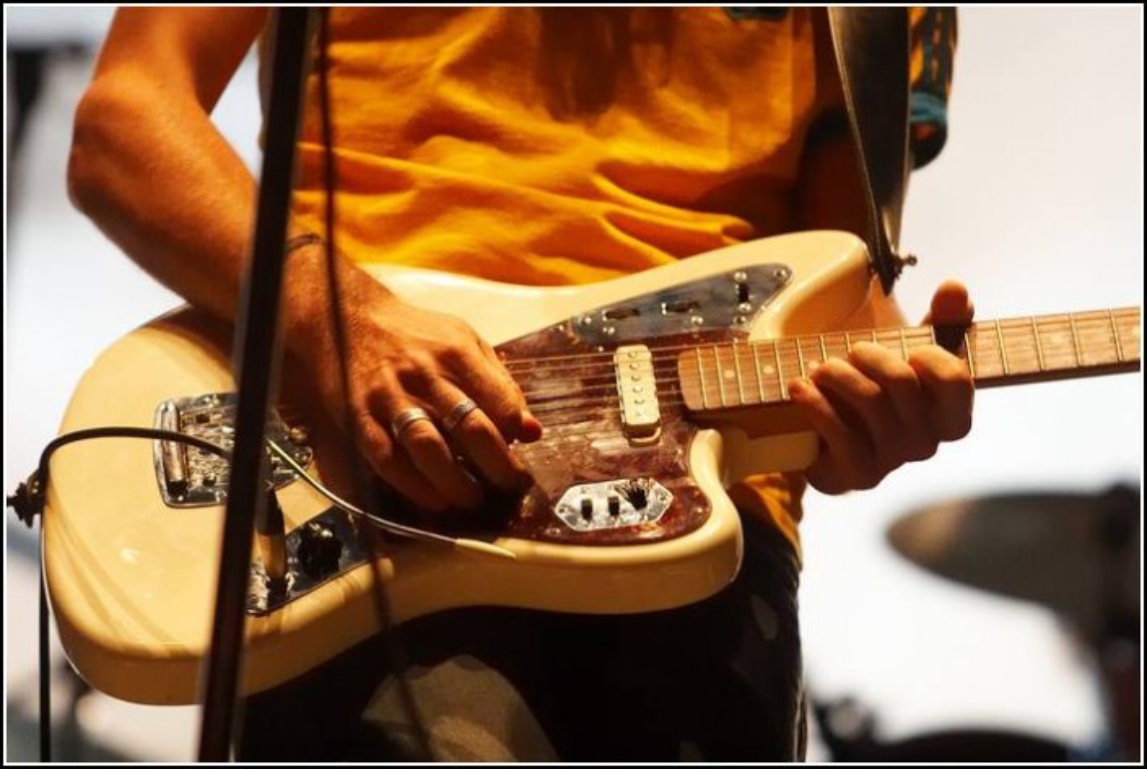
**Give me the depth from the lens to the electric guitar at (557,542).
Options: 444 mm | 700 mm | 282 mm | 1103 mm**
1103 mm

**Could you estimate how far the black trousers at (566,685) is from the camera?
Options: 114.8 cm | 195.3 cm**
114.8 cm

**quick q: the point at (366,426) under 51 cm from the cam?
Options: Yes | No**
No

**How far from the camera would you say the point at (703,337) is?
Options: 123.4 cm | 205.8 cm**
123.4 cm

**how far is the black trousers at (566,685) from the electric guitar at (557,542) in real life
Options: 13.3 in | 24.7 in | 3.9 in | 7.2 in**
3.9 in

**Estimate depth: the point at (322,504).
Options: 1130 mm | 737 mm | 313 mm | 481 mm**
1130 mm

